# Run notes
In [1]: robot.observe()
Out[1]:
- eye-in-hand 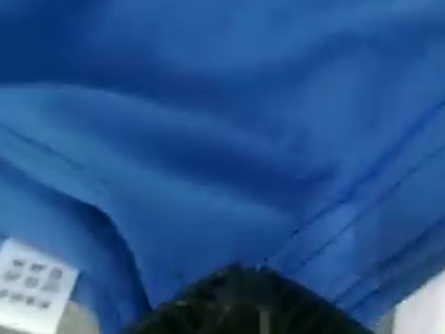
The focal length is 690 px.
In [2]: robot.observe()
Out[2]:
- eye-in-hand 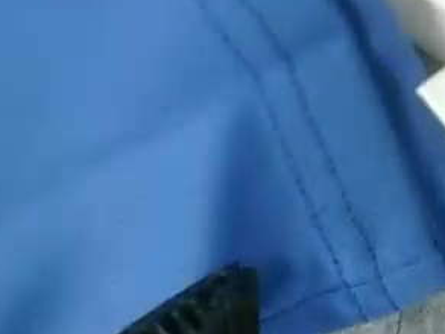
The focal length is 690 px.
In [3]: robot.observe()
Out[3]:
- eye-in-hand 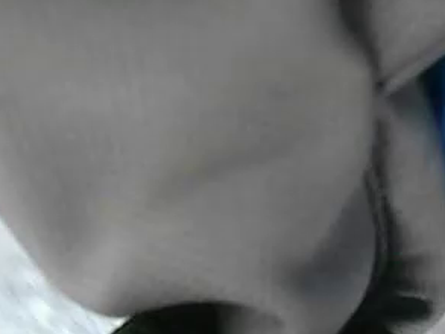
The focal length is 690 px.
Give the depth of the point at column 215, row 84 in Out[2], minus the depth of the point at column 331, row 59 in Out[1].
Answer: -0.026 m
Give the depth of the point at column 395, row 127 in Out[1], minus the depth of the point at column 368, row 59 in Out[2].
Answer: 0.032 m
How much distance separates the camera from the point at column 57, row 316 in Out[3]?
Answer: 0.212 m
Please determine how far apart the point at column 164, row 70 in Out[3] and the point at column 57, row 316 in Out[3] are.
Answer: 0.137 m
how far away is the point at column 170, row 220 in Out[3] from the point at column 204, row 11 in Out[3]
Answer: 0.031 m
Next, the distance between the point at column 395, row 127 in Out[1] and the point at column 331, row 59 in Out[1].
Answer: 0.022 m
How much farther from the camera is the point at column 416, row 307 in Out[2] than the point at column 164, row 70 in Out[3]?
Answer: 0.048 m
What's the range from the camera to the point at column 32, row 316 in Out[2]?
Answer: 0.155 m
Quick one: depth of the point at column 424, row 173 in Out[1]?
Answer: 0.158 m
